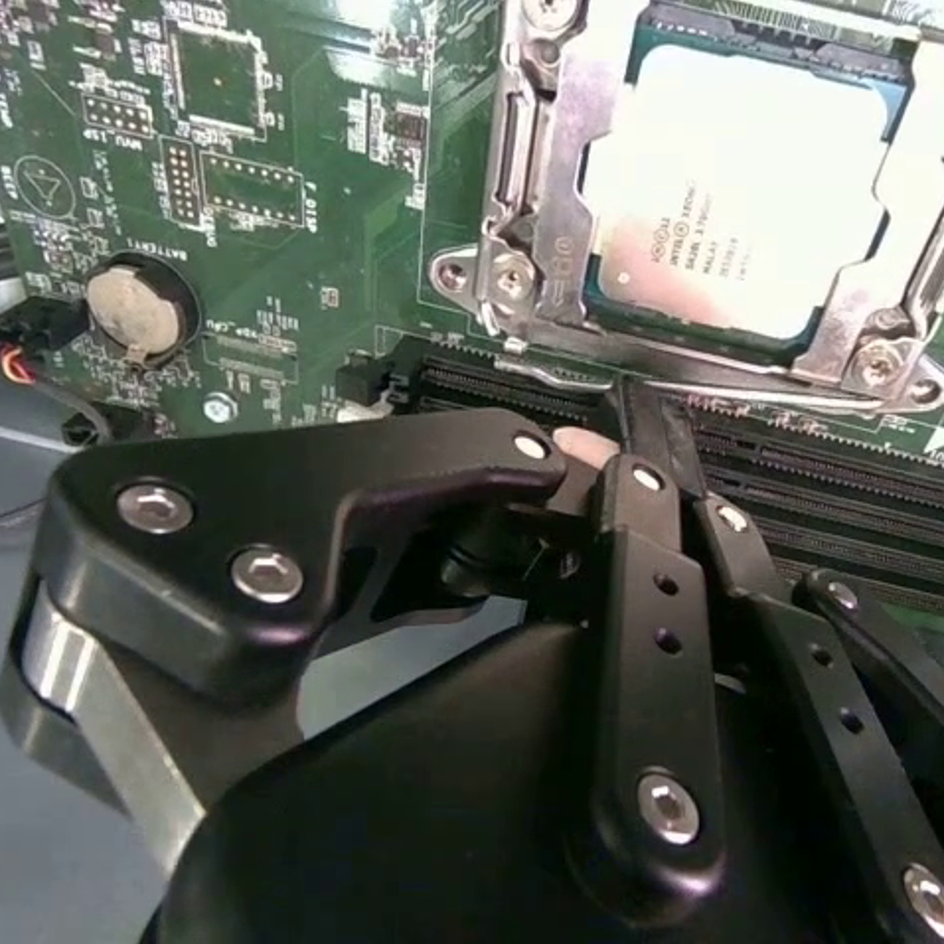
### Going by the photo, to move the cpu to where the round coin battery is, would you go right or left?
left

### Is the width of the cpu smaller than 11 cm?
yep

